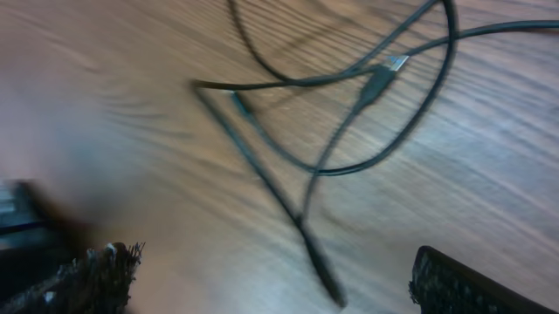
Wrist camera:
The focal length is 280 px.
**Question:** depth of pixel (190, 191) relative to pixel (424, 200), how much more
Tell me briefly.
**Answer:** In this image, pixel (190, 191) is behind pixel (424, 200) by roughly 3.4 inches.

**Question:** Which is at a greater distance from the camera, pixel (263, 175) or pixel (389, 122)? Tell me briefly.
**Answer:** In this photo, of pixel (263, 175) and pixel (389, 122), the more distant one is pixel (263, 175).

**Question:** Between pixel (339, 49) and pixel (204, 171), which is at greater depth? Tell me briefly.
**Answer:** Comparing pixel (204, 171) and pixel (339, 49), the more distant object is pixel (204, 171).

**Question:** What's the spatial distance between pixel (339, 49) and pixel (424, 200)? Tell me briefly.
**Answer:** From pixel (339, 49) to pixel (424, 200) it is 5.0 inches.

